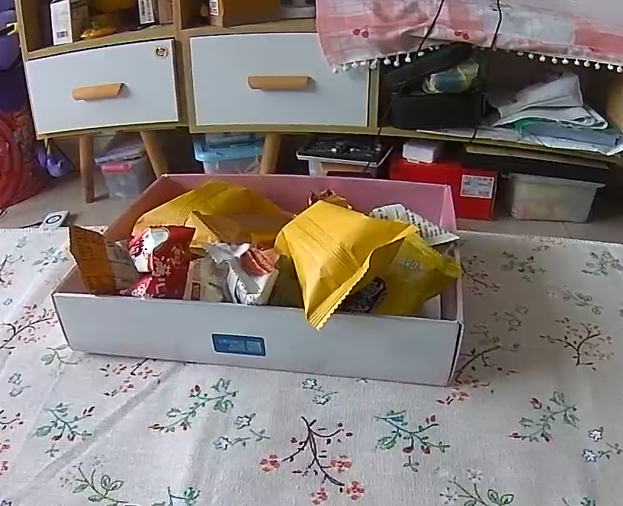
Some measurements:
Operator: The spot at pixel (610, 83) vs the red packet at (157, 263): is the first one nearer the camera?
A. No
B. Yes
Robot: A
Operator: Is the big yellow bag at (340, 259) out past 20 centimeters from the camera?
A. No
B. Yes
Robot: B
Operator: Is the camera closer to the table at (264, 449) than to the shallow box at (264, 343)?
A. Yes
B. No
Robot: A
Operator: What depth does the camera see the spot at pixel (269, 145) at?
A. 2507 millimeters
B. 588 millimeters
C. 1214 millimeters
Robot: C
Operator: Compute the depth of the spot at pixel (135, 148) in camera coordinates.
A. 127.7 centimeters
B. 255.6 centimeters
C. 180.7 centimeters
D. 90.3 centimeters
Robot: A
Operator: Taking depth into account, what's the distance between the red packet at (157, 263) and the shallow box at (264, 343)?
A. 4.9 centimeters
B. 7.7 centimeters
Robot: B
